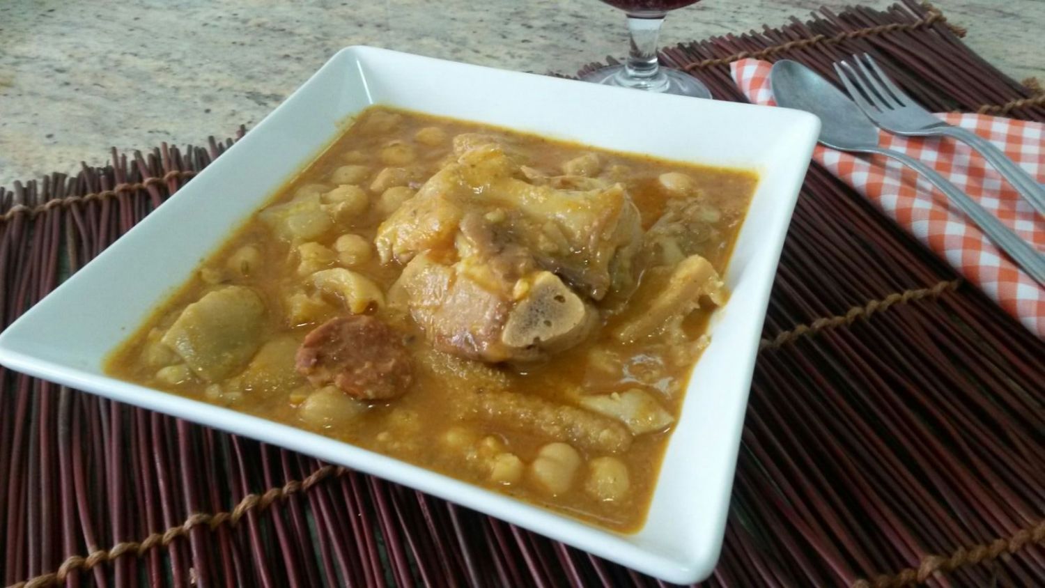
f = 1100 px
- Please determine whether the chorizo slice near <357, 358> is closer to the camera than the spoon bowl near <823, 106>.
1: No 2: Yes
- 2
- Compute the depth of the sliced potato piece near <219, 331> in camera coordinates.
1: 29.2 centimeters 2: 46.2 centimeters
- 1
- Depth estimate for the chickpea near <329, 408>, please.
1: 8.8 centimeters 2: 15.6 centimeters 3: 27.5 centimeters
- 3
